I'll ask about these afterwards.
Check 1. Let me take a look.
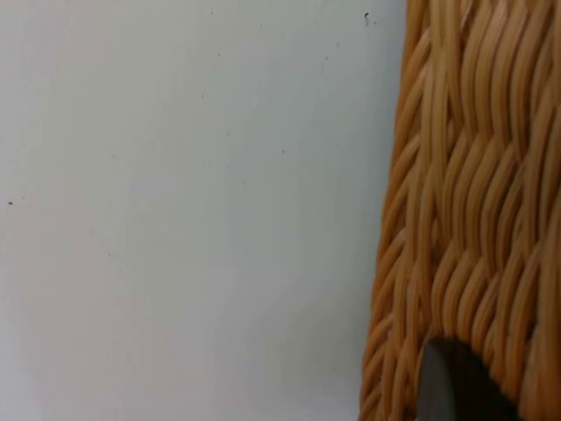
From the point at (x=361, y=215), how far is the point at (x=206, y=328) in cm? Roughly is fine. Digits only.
10
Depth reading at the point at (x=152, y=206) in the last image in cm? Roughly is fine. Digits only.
22
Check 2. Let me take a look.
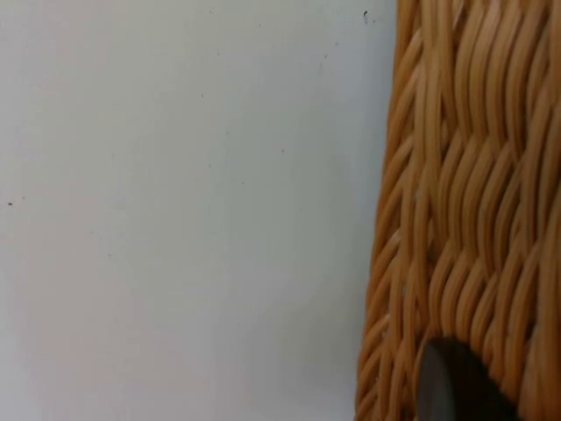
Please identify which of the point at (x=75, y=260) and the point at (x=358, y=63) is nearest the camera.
point at (x=75, y=260)
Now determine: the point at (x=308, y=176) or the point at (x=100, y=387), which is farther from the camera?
point at (x=308, y=176)
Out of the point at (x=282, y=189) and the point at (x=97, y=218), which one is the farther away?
point at (x=282, y=189)
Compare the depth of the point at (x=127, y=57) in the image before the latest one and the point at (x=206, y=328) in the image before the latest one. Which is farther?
point at (x=206, y=328) in the image before the latest one
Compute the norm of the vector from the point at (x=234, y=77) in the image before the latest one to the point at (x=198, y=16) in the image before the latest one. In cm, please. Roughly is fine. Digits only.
3
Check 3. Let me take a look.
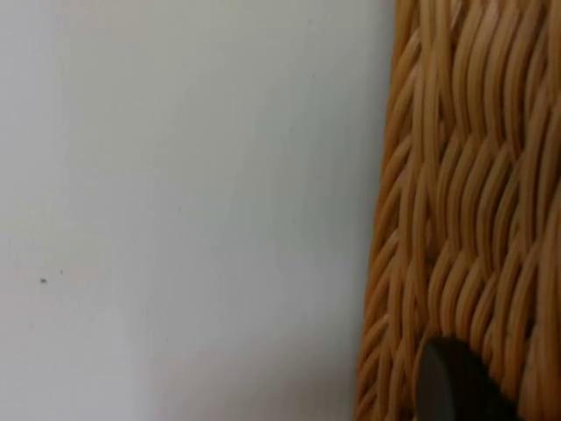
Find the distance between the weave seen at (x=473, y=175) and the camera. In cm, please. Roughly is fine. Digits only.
11
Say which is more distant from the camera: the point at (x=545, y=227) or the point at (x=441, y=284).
point at (x=441, y=284)
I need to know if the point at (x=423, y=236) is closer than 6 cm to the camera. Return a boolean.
false
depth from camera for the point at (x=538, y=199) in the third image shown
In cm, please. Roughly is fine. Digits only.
9
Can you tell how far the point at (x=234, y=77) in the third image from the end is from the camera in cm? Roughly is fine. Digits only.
23
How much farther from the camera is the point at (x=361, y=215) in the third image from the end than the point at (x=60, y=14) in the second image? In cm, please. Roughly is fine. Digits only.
9
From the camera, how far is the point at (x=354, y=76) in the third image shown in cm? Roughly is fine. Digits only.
17
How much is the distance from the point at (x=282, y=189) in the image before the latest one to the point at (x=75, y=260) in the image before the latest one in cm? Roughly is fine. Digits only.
9
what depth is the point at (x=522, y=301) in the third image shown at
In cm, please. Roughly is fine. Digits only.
10
